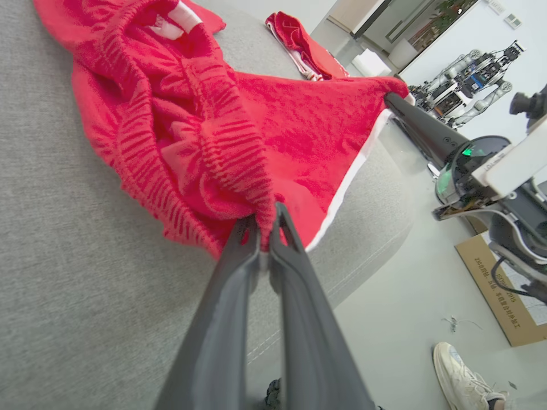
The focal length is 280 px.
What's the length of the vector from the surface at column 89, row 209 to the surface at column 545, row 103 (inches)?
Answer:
12.2
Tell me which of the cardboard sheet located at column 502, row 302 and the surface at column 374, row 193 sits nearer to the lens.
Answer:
surface at column 374, row 193
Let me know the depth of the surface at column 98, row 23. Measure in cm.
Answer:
15.7
